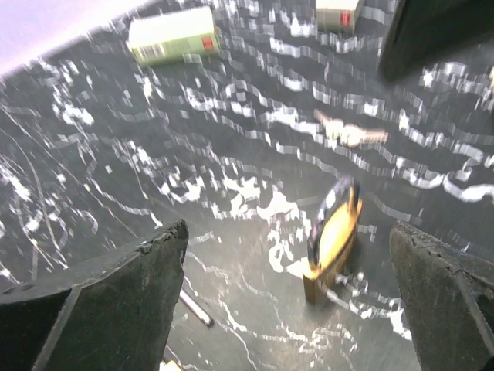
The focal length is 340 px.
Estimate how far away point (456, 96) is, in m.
0.371
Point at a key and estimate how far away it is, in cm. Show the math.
Position in the image: (356, 135)
Endpoints: (340, 135), (387, 135)
Apparent span = 387 − 340 = 47 px
Physical span ≈ 4.8 cm
Distance = focal length × physical span ÷ apparent span = 340 × 4.8 ÷ 47 = 34.7 cm
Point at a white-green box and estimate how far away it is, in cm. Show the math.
Position in the image: (167, 36)
Endpoints: (126, 45), (215, 29)
Apparent span = √((215 − 126)² + (45 − 29)²) = 90 px
Physical span ≈ 11.7 cm
Distance = focal length × physical span ÷ apparent span = 340 × 11.7 ÷ 90 = 44.2 cm
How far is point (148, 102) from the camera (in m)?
0.406
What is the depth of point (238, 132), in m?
0.362
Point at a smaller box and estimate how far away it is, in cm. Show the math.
Position in the image: (333, 22)
Endpoints: (316, 16), (359, 16)
Apparent span = 359 − 316 = 43 px
Physical span ≈ 6.0 cm
Distance = focal length × physical span ÷ apparent span = 340 × 6.0 ÷ 43 = 47.4 cm
